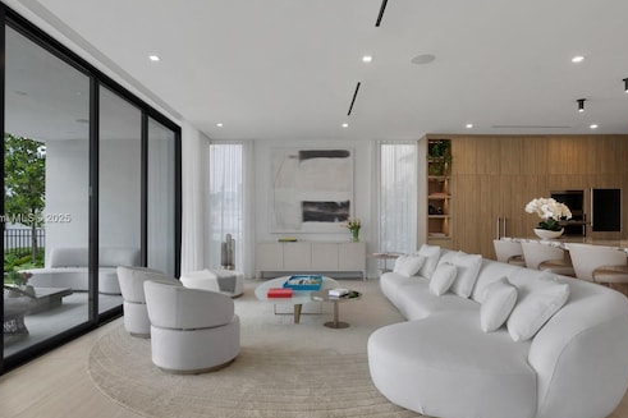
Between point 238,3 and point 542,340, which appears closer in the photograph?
point 542,340

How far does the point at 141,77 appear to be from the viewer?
435 centimetres

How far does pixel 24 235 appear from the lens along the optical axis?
3.12 metres

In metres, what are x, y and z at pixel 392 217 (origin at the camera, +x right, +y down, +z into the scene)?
(1.59, 0.19, 7.47)

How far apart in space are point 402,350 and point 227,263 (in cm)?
482

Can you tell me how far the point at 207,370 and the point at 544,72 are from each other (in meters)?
4.52

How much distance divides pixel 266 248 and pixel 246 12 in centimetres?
487

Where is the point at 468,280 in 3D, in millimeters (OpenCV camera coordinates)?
(1595, 741, 3756)

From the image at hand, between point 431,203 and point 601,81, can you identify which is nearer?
point 601,81

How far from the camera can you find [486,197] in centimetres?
678

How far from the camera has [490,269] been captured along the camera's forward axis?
12.1 ft

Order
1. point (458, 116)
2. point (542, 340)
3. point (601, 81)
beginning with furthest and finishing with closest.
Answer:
point (458, 116) > point (601, 81) > point (542, 340)

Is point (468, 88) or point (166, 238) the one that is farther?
point (166, 238)

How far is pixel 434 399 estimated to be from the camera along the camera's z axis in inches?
81.6

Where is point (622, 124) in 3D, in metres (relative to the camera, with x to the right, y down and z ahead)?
(5.16, -1.41, 6.16)

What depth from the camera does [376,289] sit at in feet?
20.2

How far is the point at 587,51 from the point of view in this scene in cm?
357

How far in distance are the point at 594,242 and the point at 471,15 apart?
3155mm

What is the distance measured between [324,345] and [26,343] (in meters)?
2.56

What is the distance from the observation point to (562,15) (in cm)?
296

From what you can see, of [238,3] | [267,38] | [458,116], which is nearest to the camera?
[238,3]

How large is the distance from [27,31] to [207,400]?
11.0ft

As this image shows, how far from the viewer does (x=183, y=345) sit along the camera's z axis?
2.72 metres
